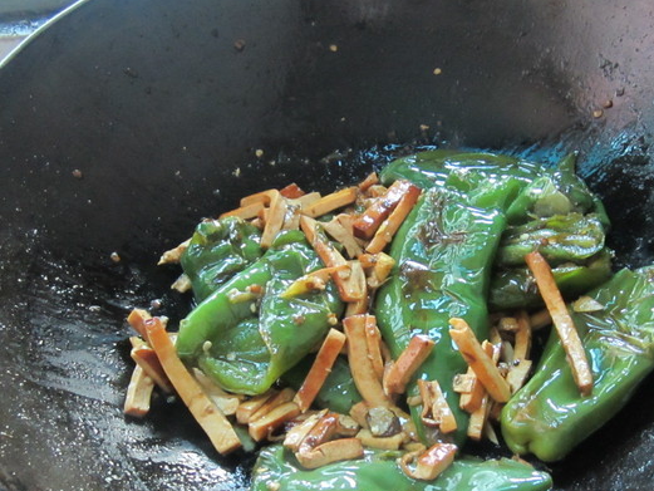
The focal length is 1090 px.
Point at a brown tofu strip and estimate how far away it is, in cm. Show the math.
Pixel: (561, 322)
Opposite edges: (532, 251), (590, 393)
Size in the image = sqrt((590 - 532)^2 + (393 - 251)^2) = 153 px
Physical size: about 6.3 cm
Distance from the camera = focal length * physical size / size in the image = 1090 * 6.3 / 153 = 44.9 cm
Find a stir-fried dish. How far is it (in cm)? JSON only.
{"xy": [407, 337], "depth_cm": 46.0}
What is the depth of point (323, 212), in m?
0.514
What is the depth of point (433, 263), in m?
0.473
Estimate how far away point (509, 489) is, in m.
0.403
